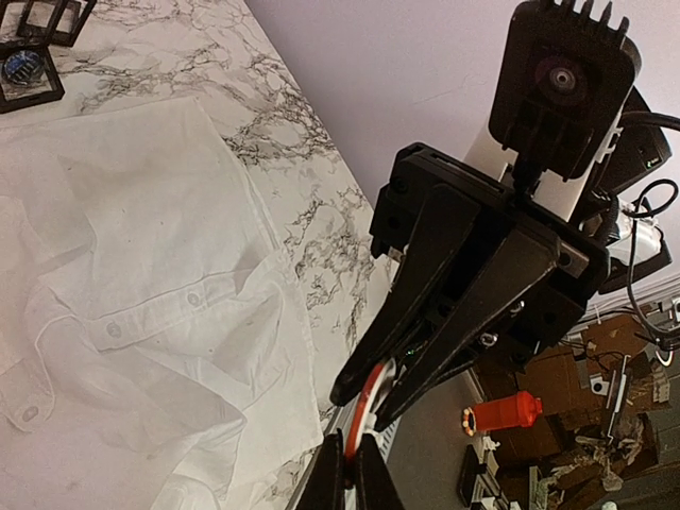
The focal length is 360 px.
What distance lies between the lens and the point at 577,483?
8.290 feet

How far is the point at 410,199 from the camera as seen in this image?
5.57 inches

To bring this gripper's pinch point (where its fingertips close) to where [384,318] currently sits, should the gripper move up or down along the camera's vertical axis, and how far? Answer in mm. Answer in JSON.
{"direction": "up", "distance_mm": 37}

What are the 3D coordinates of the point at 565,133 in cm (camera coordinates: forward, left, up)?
(8.3, -6.1, 3.6)

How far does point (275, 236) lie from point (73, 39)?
0.342 meters

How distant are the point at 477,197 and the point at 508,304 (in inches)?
1.61

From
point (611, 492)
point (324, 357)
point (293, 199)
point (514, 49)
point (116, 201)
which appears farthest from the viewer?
point (611, 492)

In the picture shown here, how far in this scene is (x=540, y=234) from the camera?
0.114 m

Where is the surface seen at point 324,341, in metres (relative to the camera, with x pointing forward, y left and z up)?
(0.459, 0.029, -0.103)

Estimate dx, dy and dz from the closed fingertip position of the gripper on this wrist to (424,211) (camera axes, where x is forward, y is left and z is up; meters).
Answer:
(0.026, -0.025, 0.070)

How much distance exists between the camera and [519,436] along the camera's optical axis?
2.551 m

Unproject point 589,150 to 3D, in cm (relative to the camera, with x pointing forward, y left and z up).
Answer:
(8.1, -6.8, 3.1)

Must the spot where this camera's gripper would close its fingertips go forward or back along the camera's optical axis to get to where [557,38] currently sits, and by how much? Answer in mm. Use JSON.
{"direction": "back", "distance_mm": 27}

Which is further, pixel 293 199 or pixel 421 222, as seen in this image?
pixel 293 199

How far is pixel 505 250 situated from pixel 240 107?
476mm

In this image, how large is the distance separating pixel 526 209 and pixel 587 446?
3.457 metres

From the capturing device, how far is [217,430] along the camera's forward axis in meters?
0.135

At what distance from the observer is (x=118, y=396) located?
134 millimetres

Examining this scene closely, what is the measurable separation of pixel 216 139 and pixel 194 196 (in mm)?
96

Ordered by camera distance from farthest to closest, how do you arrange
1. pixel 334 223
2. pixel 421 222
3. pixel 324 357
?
pixel 334 223, pixel 324 357, pixel 421 222

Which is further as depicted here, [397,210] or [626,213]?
[626,213]

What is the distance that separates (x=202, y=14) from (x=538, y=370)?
8.640 ft

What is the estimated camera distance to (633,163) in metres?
0.137

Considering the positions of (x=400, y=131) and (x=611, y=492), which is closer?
(x=400, y=131)

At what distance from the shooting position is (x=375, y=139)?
686 mm

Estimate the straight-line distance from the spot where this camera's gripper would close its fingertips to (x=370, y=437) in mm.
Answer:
10

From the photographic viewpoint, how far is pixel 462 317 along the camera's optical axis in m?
0.101
